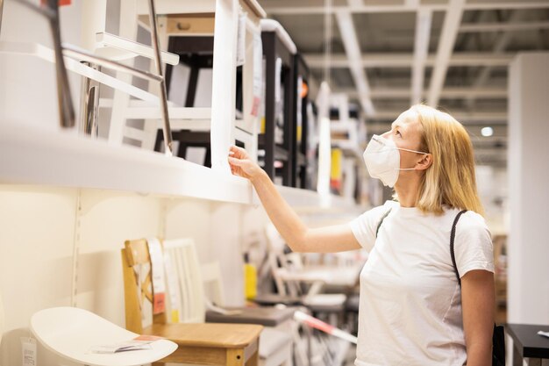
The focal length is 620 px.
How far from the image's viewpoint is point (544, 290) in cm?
473

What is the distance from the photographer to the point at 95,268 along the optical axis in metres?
2.75

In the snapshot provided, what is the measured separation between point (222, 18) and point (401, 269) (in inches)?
39.8

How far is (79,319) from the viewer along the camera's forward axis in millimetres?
2230

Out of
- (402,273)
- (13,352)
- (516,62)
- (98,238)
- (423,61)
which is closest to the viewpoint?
(402,273)

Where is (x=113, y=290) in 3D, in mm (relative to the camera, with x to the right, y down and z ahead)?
(-761, 506, 2949)

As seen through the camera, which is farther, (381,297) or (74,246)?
(74,246)

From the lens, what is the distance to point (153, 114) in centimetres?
243

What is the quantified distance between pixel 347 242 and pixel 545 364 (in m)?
0.89

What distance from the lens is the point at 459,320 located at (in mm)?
1859

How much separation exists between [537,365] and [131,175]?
5.64 feet

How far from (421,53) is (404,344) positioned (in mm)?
4482

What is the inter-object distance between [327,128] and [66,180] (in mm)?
3678

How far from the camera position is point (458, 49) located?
7.73 metres

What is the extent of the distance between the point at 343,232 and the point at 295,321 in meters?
2.79

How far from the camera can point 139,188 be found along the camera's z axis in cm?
127

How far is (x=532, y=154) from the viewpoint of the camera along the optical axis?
190 inches

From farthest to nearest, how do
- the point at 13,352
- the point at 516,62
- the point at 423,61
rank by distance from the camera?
the point at 423,61, the point at 516,62, the point at 13,352

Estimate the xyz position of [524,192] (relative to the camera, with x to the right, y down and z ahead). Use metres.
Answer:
(1.92, 0.07, 4.79)

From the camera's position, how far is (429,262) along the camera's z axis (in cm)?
184

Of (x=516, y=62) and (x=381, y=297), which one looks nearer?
(x=381, y=297)

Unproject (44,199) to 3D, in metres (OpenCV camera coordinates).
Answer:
(-0.87, 0.06, 2.36)
